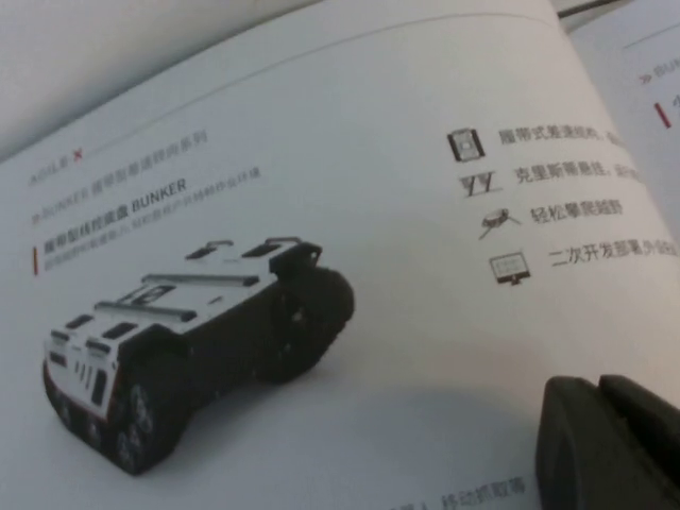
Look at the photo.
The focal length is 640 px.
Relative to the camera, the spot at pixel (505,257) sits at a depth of 168 mm.
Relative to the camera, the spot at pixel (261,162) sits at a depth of 187 mm.
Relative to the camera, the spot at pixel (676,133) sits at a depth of 210 mm.
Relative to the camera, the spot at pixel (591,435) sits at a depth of 89 mm.
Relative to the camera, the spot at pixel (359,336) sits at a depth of 163 mm.
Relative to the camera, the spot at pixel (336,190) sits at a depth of 183 mm.
